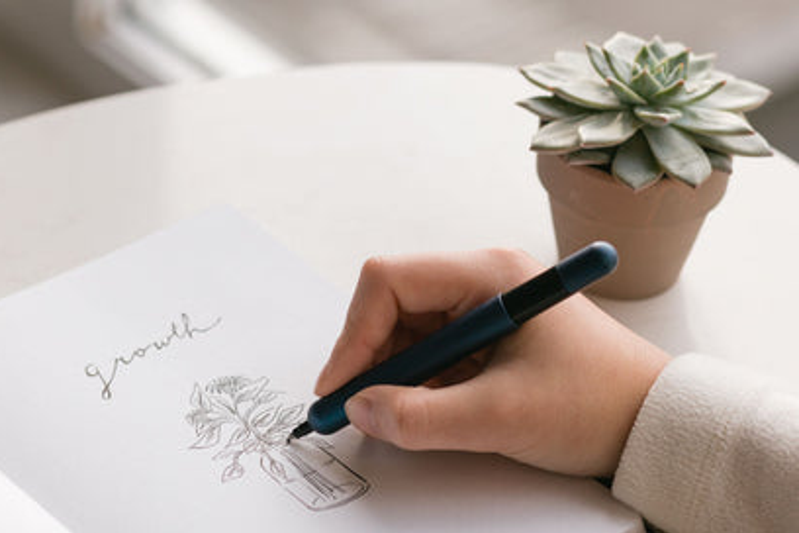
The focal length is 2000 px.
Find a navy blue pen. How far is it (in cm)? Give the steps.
Position in the image: (465, 336)
Edges: (288, 437), (613, 249)
Size in the image = √((613 − 288)² + (437 − 249)²) = 375 px
Actual size ≈ 13.3 cm
Depth = focal length × actual size ÷ size in the image = 2000 × 13.3 ÷ 375 = 70.9 cm
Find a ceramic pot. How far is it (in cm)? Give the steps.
Position in the image: (627, 222)
Edges: (549, 198), (692, 242)
Size in the image = √((692 − 549)² + (242 − 198)²) = 150 px
Actual size ≈ 5.9 cm
Depth = focal length × actual size ÷ size in the image = 2000 × 5.9 ÷ 150 = 78.7 cm
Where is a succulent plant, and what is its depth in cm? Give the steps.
Position in the image: (643, 110)
Edges: (519, 102), (764, 140)
Size in the image = √((764 − 519)² + (140 − 102)²) = 248 px
Actual size ≈ 9.5 cm
Depth = focal length × actual size ÷ size in the image = 2000 × 9.5 ÷ 248 = 76.6 cm
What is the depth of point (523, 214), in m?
0.863
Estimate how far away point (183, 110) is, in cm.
91.5
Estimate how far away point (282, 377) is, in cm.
74.6
